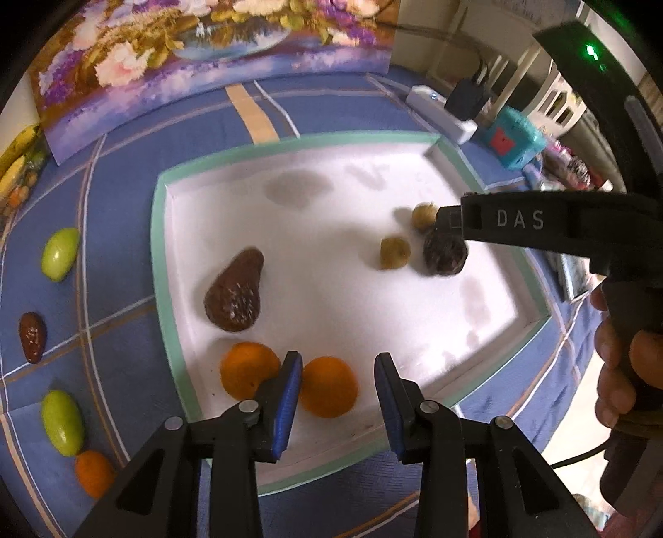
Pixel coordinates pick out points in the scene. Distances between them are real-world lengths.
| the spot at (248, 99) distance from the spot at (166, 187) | 18 cm |
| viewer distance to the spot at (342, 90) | 28 cm |
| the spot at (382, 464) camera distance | 14 cm |
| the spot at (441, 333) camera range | 18 cm |
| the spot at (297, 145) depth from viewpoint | 19 cm |
